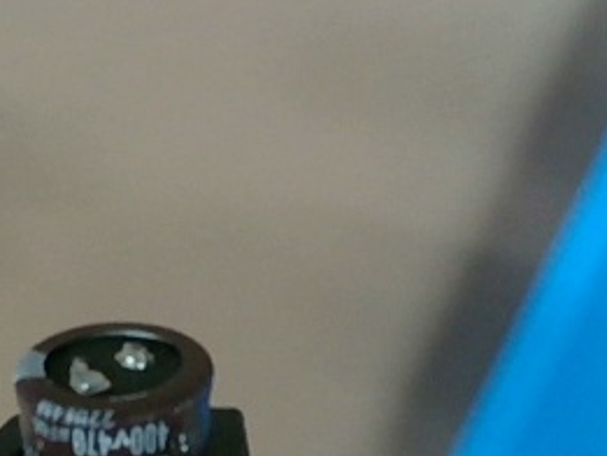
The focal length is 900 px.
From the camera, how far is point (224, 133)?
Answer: around 306 millimetres
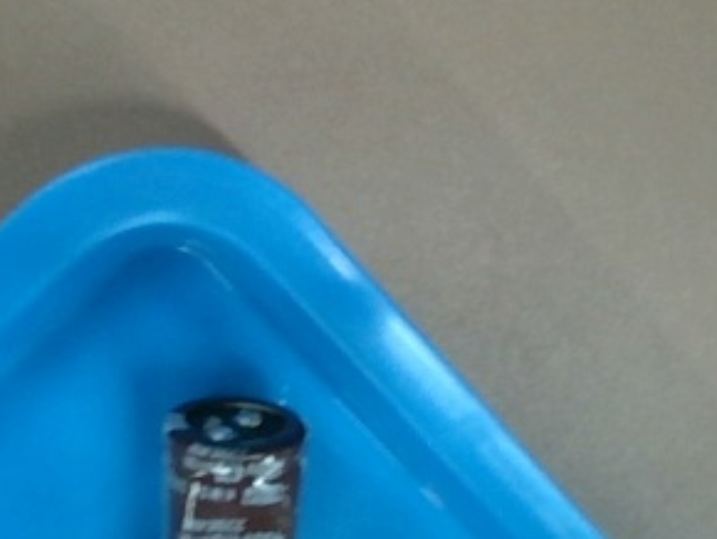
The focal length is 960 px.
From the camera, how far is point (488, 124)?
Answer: around 211 millimetres
